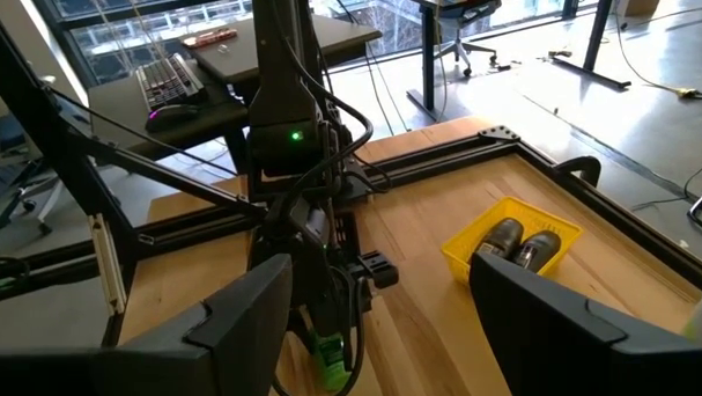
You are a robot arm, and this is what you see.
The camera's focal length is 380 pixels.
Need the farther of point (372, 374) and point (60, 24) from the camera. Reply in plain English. Looks like point (60, 24).
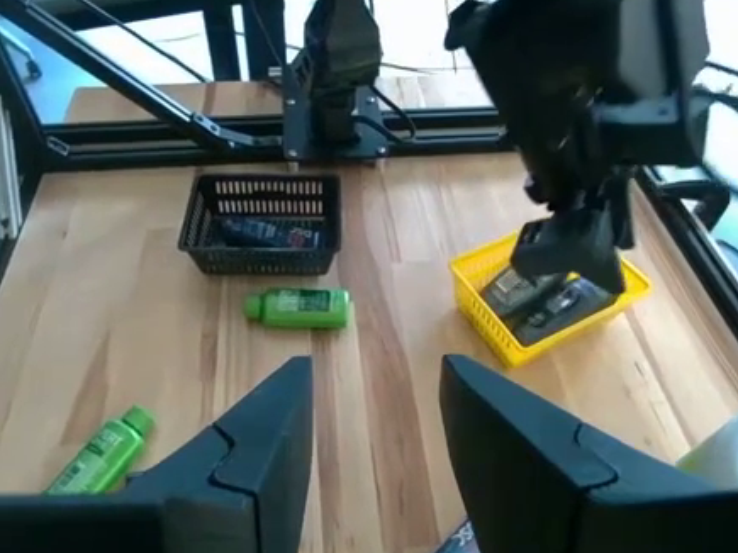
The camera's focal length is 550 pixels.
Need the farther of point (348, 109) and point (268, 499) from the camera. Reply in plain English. Looks like point (348, 109).
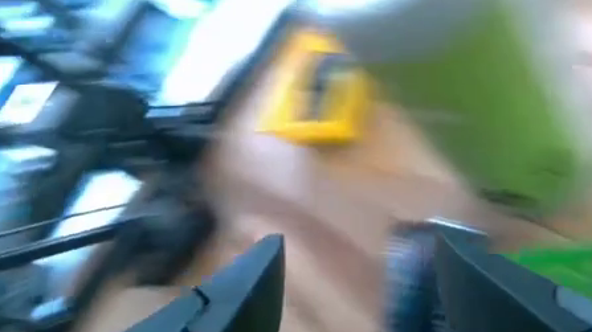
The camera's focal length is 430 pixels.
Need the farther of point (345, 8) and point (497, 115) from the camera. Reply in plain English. Looks like point (497, 115).
